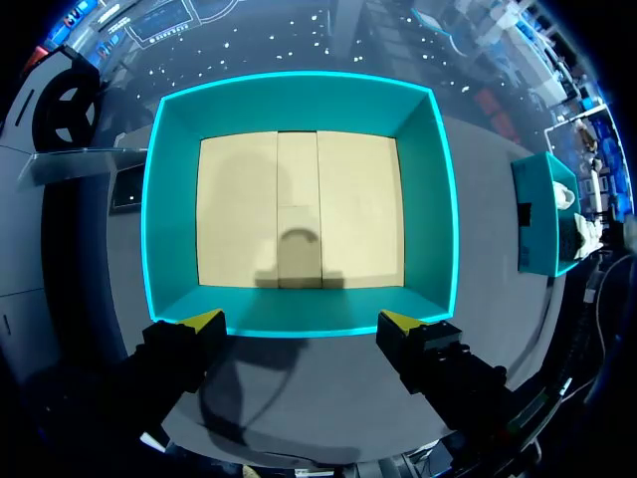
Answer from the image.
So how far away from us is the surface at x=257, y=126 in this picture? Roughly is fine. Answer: 12 inches
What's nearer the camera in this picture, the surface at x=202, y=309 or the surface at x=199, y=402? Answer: The surface at x=202, y=309
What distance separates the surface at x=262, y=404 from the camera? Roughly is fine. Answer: 13 inches
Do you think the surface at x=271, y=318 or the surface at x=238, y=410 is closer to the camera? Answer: The surface at x=271, y=318
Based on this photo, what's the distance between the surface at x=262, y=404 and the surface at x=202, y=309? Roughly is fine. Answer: 11 inches
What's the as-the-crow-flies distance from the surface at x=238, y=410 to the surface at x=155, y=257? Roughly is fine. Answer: 15 inches
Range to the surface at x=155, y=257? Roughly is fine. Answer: 8 inches
